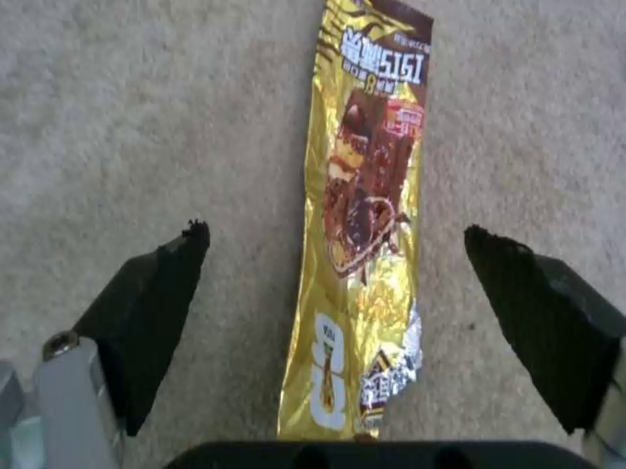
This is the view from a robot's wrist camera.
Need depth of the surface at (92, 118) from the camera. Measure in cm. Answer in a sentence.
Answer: The camera sees the surface at (92, 118) at a depth of 13.8 cm.
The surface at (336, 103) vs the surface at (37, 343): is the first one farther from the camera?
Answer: Yep.
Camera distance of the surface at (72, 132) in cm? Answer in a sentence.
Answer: From where the picture was taken, the surface at (72, 132) is about 13.5 cm away.
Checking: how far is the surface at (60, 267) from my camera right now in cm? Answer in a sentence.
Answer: From where the picture was taken, the surface at (60, 267) is about 12.1 cm away.
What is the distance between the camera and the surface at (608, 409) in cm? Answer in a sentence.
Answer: Along the camera's viewing axis, the surface at (608, 409) is 6.9 cm out.
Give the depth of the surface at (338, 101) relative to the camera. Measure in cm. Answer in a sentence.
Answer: Seen from the camera, the surface at (338, 101) lies at a depth of 17.4 cm.
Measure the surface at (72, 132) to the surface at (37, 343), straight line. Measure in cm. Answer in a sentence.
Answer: A straight line from the surface at (72, 132) to the surface at (37, 343) would be 6.6 cm long.
